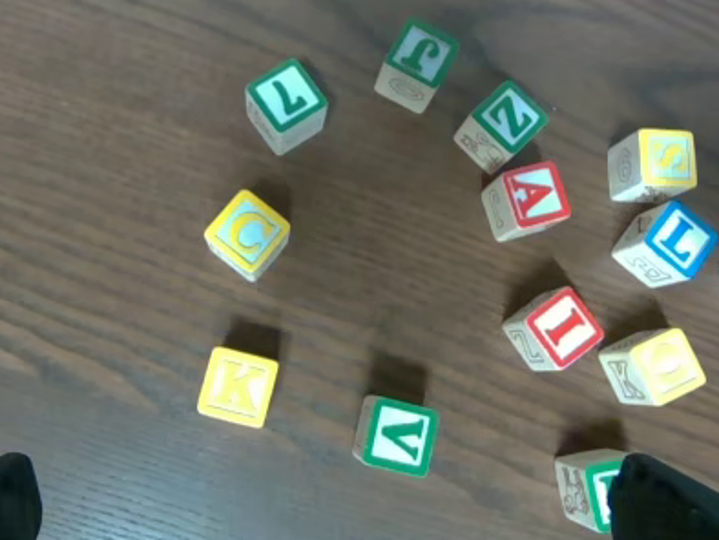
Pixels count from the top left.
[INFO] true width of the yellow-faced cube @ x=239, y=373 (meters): 0.030
